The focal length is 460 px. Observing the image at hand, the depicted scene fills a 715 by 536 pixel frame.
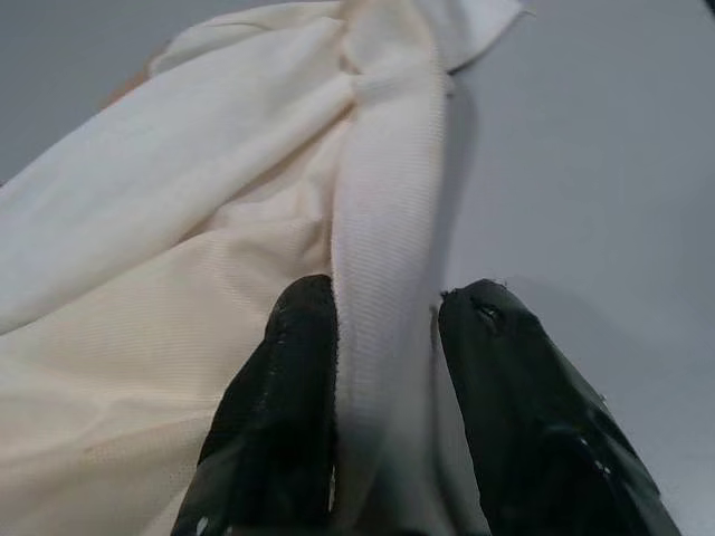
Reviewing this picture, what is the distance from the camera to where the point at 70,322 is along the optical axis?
0.342ft

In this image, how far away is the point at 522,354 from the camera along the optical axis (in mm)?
69

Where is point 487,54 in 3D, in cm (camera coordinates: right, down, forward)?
(4.1, -7.1, 14.5)

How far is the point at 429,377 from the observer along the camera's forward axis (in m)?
0.094

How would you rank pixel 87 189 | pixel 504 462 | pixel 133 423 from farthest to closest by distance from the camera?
1. pixel 87 189
2. pixel 133 423
3. pixel 504 462

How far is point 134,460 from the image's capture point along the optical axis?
0.281 ft

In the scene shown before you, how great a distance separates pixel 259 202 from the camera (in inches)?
4.73

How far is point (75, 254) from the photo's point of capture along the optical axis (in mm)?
118

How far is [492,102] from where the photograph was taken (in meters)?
0.133

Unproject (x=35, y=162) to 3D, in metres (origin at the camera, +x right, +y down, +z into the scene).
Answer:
(-0.102, -0.035, 0.140)

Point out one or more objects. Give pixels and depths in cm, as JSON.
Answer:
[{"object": "white cloth", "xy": [385, 223], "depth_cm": 10.0}]

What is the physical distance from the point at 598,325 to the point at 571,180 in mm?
40

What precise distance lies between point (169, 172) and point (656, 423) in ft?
0.425

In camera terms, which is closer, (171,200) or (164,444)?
(164,444)

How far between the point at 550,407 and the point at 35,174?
15.3 centimetres

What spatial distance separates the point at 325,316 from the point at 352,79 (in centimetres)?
8.8

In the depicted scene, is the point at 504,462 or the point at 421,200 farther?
the point at 421,200

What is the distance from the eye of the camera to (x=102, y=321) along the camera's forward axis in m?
0.102
